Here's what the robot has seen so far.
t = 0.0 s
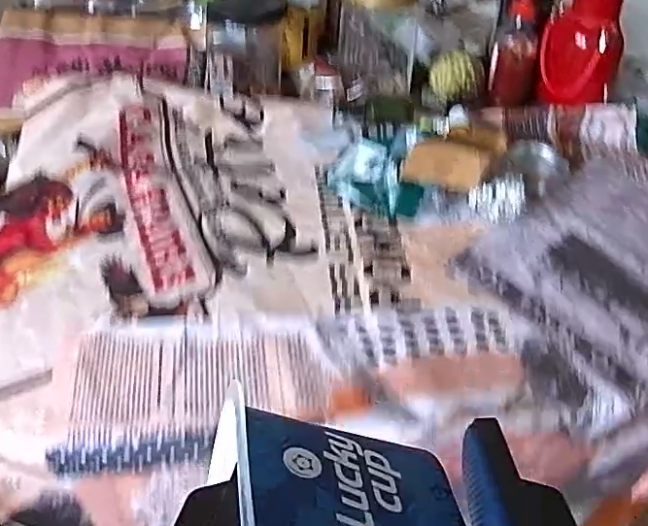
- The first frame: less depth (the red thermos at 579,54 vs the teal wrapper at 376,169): the teal wrapper
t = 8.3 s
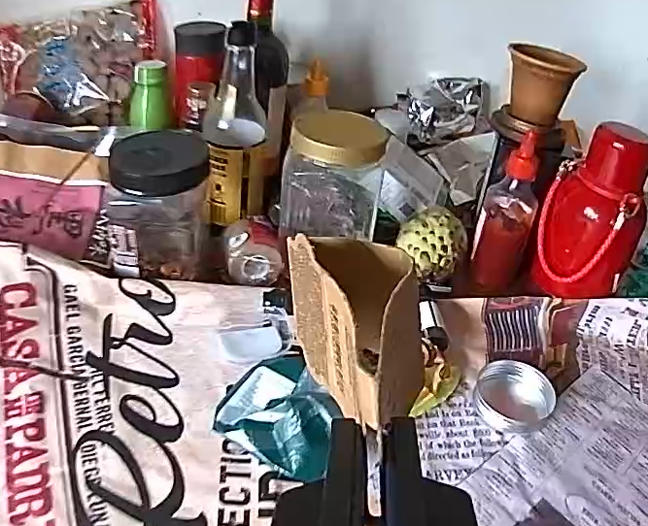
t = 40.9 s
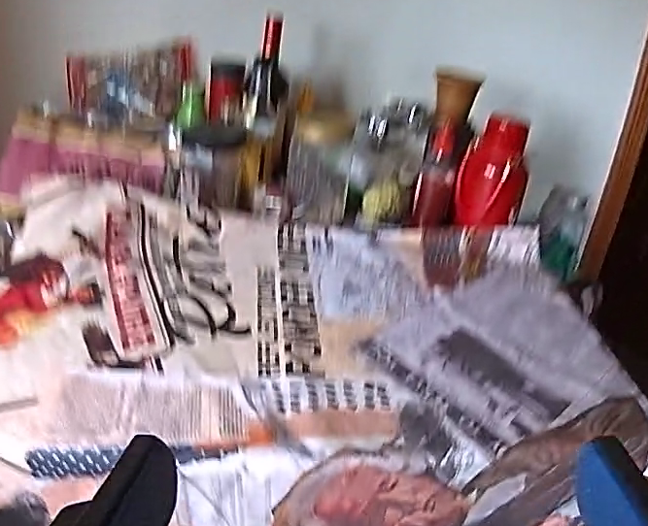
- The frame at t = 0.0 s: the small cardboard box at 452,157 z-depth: 51.4 cm
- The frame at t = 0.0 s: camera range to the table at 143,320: 46.0 cm
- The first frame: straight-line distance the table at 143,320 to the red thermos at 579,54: 59.0 cm
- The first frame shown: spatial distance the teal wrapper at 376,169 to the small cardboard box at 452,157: 8.6 cm
